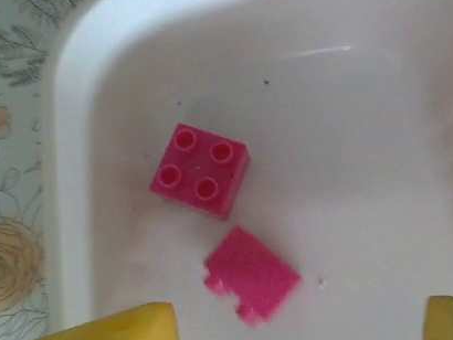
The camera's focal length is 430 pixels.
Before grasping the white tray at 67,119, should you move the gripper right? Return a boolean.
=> False
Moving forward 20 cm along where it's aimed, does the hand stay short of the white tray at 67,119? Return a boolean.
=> False
